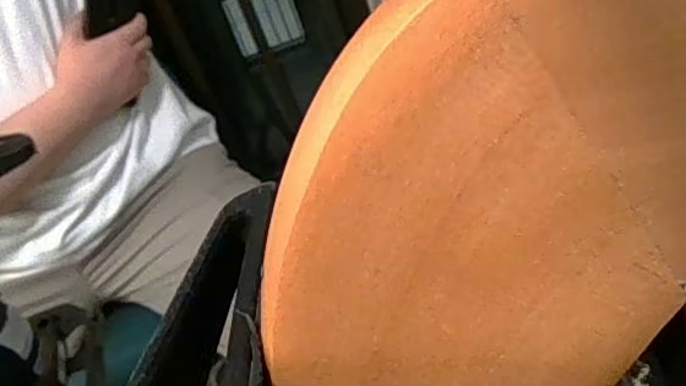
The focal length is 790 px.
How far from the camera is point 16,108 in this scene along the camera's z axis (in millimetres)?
902

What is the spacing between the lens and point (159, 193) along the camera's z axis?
3.343ft

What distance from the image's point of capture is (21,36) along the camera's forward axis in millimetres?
898

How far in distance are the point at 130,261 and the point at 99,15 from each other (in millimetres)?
307

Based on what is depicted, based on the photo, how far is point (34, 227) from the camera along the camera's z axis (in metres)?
0.954

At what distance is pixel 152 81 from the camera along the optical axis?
1032mm

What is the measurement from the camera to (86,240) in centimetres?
97.6

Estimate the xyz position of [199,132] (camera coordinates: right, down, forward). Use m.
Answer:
(-0.191, -0.080, 1.078)

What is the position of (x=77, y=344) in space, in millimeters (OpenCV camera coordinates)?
(-220, 127, 661)

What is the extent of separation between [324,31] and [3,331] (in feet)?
3.066

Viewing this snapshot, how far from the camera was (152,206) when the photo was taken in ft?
3.343

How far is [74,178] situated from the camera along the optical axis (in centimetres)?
96.1

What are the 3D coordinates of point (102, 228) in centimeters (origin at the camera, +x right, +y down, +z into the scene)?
(-29.3, 4.4, 97.8)

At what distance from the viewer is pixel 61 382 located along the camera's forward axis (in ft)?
2.076
